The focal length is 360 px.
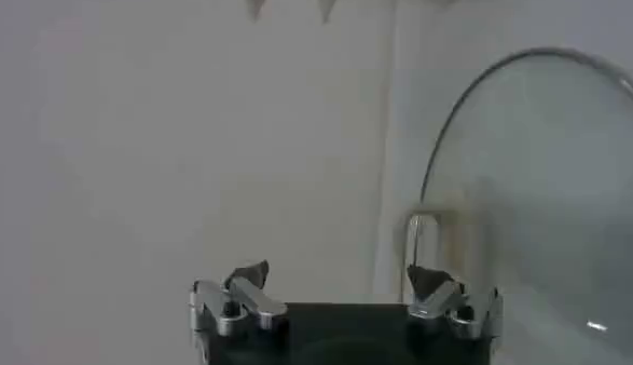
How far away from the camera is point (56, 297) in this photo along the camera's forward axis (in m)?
0.57

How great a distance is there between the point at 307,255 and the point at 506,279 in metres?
0.40

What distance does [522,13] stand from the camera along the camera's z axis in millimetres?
233

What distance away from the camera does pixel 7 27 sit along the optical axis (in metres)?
0.53

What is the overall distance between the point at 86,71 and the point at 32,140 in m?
0.13

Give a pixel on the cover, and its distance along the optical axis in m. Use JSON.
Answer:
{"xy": [550, 200], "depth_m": 0.199}

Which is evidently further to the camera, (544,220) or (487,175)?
(487,175)

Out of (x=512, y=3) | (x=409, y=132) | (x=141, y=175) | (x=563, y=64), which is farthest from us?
(x=141, y=175)

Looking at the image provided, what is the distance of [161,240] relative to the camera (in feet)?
1.90

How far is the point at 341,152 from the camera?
59.9 centimetres

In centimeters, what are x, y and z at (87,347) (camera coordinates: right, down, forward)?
(-37.3, 26.9, 58.2)

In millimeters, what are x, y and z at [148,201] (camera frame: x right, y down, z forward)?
(-269, 30, 572)

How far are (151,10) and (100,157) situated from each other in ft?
0.80

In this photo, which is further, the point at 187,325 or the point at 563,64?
the point at 187,325

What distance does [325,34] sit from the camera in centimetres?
58.0

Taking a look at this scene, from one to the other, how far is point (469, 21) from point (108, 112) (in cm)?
52.0

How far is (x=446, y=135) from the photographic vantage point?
32.4 cm

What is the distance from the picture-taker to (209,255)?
59.2 centimetres
